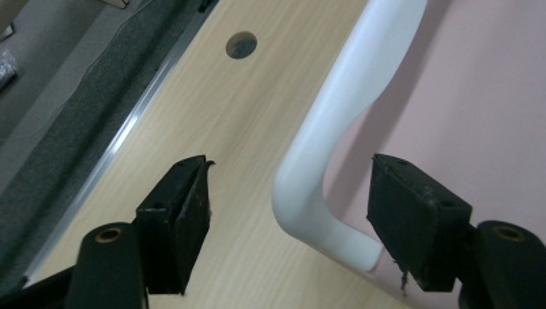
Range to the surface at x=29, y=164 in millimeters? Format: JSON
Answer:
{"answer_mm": 1286}
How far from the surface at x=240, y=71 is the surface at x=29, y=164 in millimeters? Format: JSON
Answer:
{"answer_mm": 1359}
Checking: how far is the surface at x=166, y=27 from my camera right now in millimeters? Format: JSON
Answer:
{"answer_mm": 1351}
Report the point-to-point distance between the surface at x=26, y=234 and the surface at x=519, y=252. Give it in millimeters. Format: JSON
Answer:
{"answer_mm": 1587}
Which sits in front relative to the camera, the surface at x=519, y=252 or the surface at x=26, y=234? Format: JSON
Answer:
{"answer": "surface at x=519, y=252"}
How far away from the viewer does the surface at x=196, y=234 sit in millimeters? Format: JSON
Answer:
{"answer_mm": 87}
